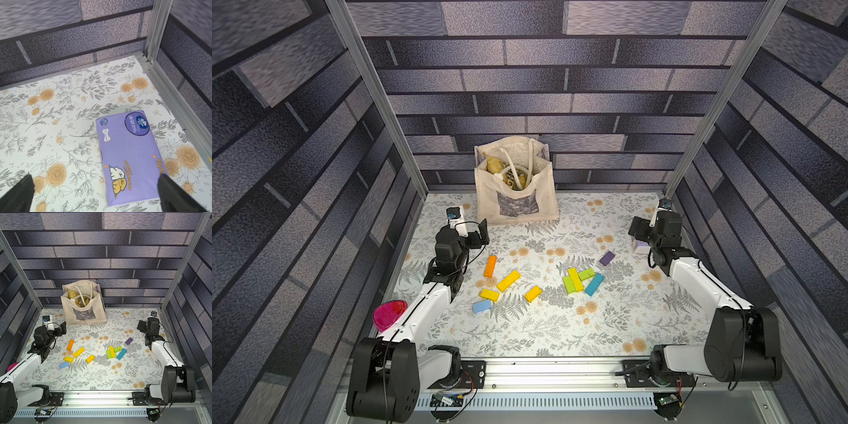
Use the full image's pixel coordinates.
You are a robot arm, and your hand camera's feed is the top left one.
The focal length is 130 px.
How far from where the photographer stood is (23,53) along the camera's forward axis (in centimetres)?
36.8

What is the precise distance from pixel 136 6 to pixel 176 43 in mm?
151

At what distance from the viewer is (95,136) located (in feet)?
0.976

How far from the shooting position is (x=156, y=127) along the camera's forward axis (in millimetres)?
308

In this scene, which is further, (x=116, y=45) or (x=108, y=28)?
(x=116, y=45)

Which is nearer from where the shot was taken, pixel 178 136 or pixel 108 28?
pixel 178 136

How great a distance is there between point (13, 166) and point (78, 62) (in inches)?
13.24

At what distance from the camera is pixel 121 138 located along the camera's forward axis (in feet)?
0.757

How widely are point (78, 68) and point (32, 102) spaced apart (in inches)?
6.68

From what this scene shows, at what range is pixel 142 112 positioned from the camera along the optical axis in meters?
0.260

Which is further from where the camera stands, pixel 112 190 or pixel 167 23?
pixel 167 23

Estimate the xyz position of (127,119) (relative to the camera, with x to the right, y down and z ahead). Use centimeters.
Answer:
(3.9, 2.3, 24.8)

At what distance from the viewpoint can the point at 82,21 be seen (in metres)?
0.371

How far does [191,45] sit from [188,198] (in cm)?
36.2

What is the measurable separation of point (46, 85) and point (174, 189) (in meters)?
0.384

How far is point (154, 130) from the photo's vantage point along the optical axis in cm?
30.6

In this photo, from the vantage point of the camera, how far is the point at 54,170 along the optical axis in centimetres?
26.0

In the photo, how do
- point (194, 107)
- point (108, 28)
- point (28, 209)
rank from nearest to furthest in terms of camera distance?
point (28, 209), point (194, 107), point (108, 28)

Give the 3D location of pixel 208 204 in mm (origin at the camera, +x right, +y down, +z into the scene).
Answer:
(166, 149, 235)

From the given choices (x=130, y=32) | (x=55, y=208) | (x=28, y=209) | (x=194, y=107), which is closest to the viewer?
(x=28, y=209)

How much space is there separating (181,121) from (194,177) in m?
0.123

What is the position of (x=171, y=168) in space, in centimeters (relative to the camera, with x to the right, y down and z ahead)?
(12.1, 11.0, 26.4)

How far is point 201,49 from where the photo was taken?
322 mm
